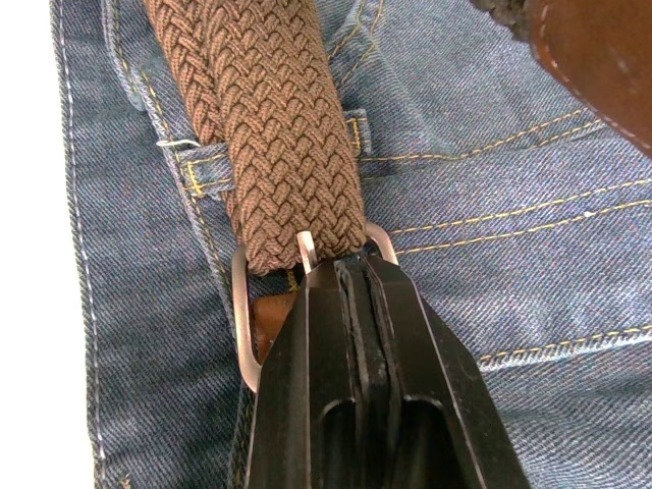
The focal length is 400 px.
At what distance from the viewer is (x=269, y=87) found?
98 millimetres

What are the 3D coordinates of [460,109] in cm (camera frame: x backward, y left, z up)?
(-13.8, -4.7, 4.5)

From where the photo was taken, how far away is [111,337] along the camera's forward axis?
4.09 inches

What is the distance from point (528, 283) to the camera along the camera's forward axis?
0.362 feet

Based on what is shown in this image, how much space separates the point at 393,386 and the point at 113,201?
3.94 inches

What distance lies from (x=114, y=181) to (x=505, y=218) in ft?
0.383

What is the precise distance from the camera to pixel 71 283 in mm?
113

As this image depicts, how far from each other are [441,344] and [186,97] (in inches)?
3.42

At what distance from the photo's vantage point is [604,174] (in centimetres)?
12.0

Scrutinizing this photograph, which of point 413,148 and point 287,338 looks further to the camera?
point 413,148

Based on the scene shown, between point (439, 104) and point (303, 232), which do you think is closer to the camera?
point (303, 232)

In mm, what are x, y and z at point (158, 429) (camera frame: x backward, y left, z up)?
(-94, 40, -45)

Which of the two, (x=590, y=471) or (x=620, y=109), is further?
(x=590, y=471)

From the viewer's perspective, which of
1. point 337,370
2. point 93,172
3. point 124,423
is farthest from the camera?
point 93,172

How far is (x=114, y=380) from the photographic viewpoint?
0.098 metres

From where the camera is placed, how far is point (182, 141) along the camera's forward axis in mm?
109

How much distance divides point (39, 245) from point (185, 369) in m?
0.061

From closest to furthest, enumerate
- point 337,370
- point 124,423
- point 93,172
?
point 337,370
point 124,423
point 93,172

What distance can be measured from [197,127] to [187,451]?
8.0 cm

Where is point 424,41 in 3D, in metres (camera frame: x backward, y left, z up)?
(-0.153, -0.038, 0.076)

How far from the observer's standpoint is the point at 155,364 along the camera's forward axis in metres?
0.101

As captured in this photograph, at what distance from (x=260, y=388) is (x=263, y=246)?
0.042m

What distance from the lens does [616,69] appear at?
0.061m
